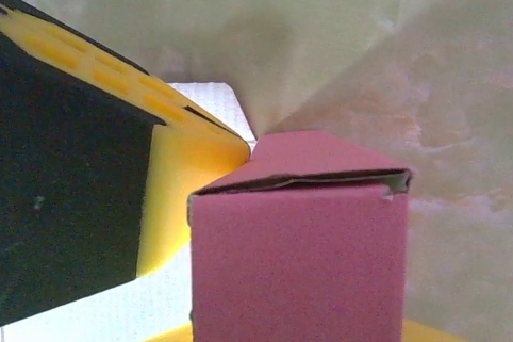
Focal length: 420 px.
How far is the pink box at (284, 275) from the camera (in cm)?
5.6
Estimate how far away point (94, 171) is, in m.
0.07
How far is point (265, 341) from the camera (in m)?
0.06
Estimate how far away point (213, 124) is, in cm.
10.8
